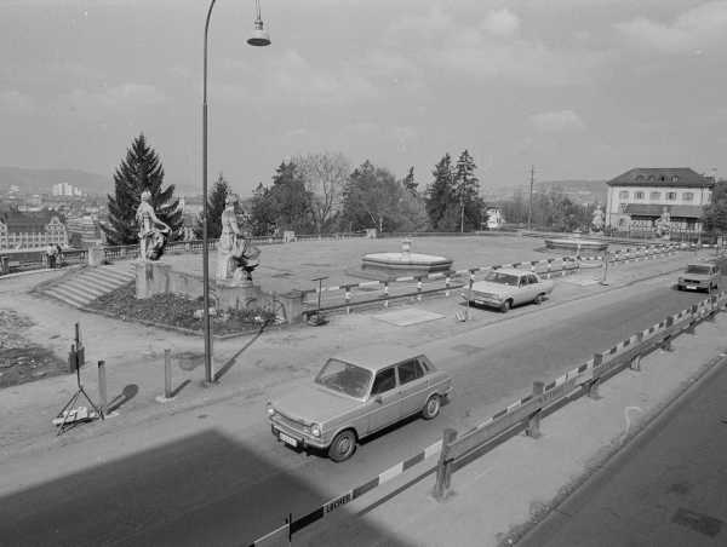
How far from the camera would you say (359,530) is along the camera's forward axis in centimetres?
647

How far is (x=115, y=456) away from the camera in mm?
8469

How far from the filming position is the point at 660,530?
666 centimetres

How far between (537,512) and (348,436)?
3.04m

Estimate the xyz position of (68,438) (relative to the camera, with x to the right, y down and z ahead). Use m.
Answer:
(-5.29, 2.97, 9.07)

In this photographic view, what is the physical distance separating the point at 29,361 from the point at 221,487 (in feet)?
30.3

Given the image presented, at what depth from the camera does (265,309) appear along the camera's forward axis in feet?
58.5

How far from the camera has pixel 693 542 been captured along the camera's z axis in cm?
643

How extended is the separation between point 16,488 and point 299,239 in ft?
151

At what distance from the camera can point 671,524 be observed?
6.80m

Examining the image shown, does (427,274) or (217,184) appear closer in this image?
(427,274)

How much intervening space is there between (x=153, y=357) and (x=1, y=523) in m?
7.50

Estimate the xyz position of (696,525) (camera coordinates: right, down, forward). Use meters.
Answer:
(4.47, 3.40, 6.79)

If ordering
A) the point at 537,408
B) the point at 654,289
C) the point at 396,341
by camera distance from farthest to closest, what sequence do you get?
the point at 654,289, the point at 396,341, the point at 537,408

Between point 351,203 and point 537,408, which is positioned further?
point 351,203

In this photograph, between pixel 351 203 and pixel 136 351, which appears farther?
pixel 351 203

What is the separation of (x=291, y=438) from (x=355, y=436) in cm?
107

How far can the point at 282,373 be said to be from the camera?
12.8 metres

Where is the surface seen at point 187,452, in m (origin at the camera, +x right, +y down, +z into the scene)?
(-3.02, 3.06, 8.66)

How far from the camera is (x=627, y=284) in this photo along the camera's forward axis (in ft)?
95.0

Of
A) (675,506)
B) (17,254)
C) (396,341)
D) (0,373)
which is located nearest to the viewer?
(675,506)

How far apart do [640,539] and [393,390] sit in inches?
164

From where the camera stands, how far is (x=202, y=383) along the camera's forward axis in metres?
11.8
